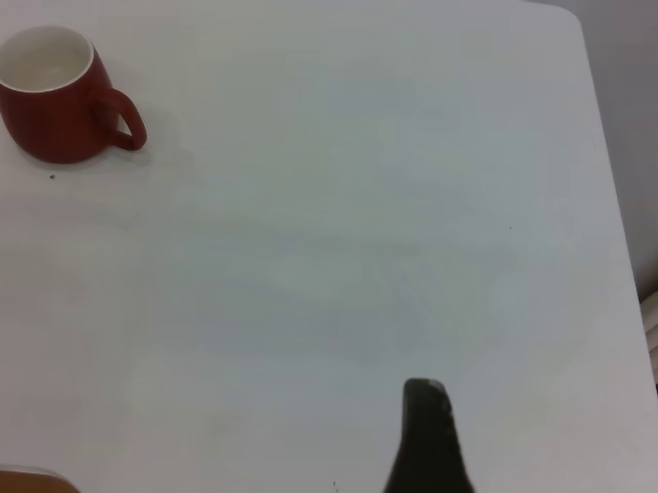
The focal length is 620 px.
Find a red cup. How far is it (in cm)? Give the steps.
Position in the image: (60, 105)
Endpoints: (54, 27), (80, 160)
Size in the image = √((80 - 54)² + (160 - 27)²) = 136 px
Physical size ≈ 10.8 cm
Depth = focal length × physical size / size in the image = 620 × 10.8 / 136 = 49.2 cm
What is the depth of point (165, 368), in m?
0.461
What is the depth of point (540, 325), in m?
0.502
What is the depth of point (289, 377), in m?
0.465
